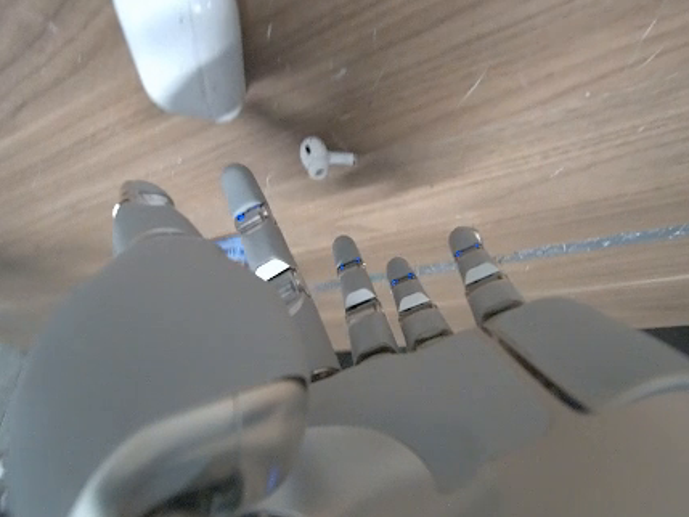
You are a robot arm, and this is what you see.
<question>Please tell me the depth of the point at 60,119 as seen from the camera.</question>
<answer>It's about 204mm away.</answer>
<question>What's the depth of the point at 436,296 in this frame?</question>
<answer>I'd estimate 427mm.</answer>
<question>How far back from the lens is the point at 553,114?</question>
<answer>I'd estimate 188mm.</answer>
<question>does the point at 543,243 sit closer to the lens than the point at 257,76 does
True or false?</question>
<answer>false</answer>
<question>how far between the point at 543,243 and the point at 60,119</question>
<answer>Estimated: 351mm.</answer>
